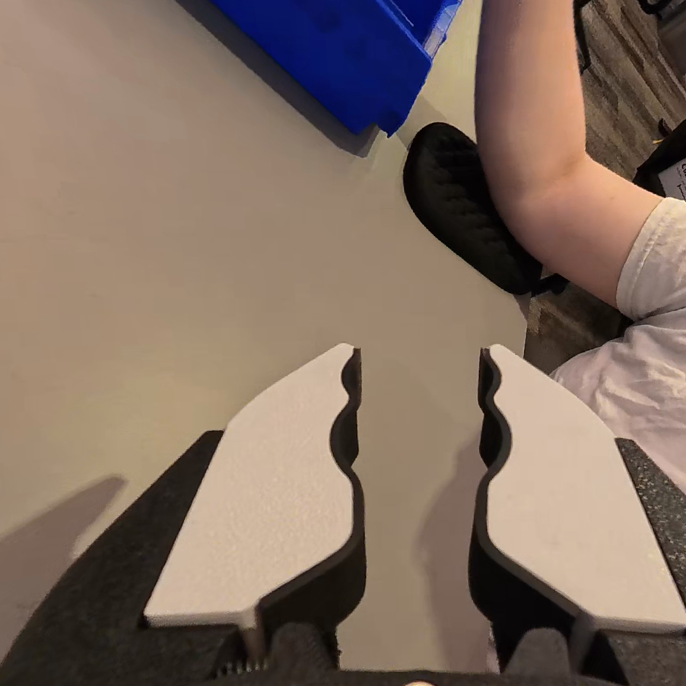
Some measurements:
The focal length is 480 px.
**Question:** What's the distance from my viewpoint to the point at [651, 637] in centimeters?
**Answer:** 5.2 centimeters.

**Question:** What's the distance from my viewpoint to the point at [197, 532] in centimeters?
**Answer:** 7.6 centimeters.

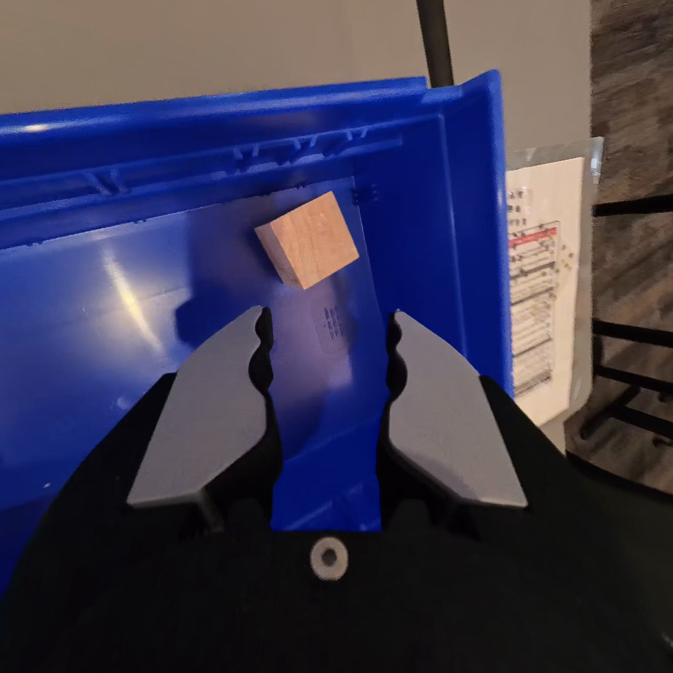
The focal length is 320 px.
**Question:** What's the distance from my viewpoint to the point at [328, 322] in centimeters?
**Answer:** 22.8 centimeters.

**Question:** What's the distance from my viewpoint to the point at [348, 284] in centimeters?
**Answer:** 22.8 centimeters.

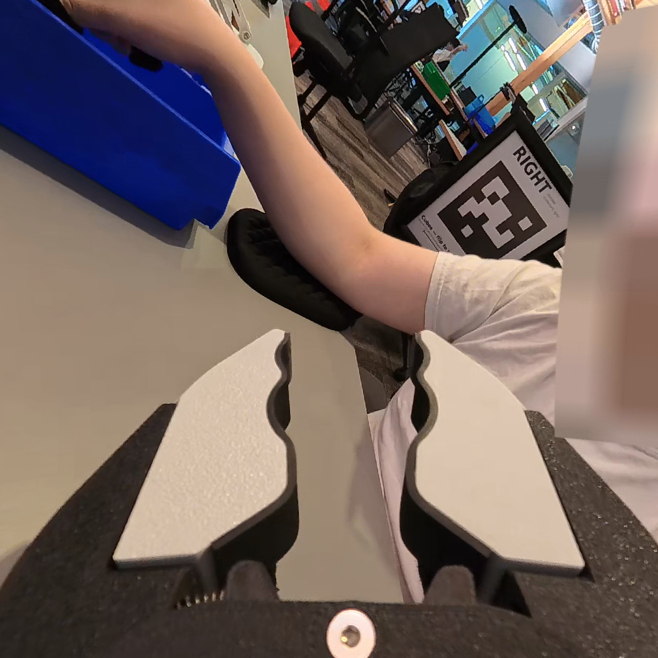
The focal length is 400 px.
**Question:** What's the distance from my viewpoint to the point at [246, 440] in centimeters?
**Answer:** 8.3 centimeters.

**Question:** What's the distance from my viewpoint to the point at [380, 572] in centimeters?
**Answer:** 33.8 centimeters.

